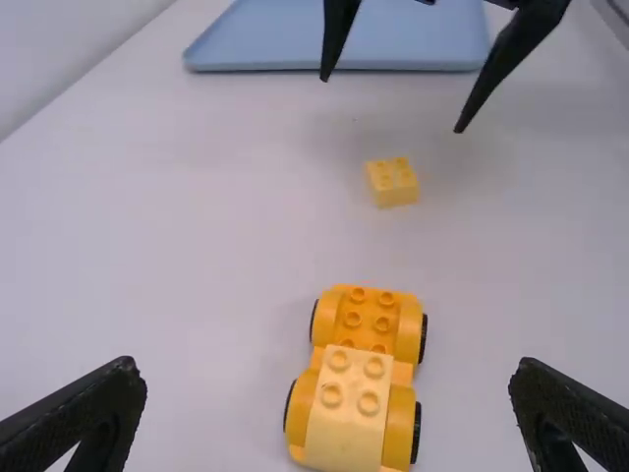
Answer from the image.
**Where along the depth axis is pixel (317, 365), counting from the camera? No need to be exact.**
19 centimeters

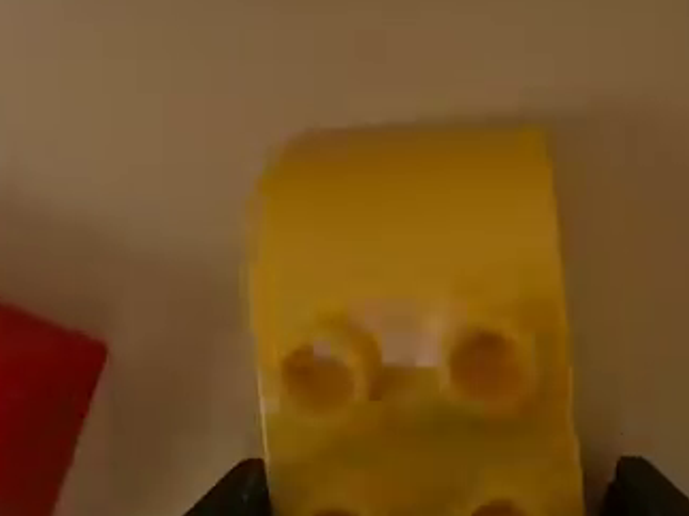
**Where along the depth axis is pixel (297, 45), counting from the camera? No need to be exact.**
10 centimeters

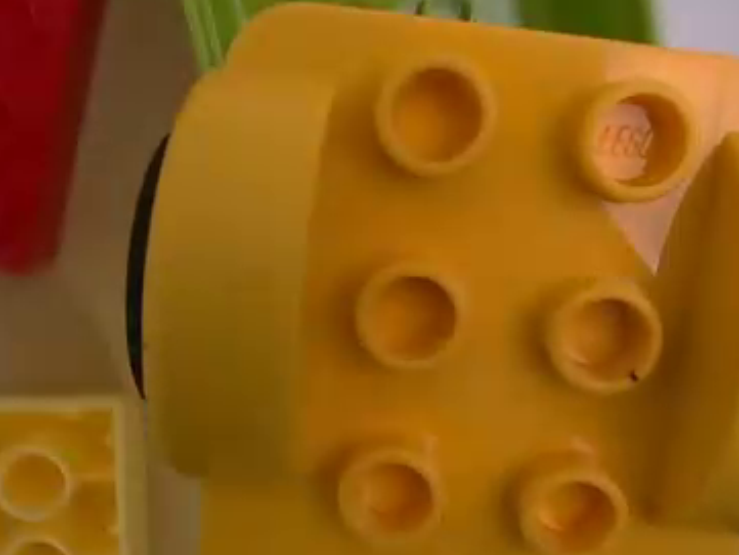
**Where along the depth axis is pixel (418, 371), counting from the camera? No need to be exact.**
7 centimeters

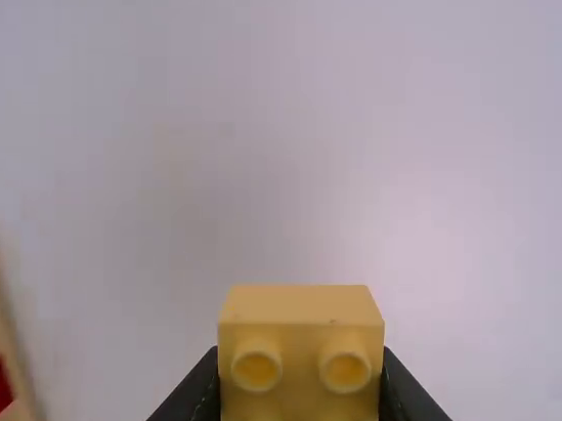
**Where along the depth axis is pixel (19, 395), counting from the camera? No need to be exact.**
26 centimeters

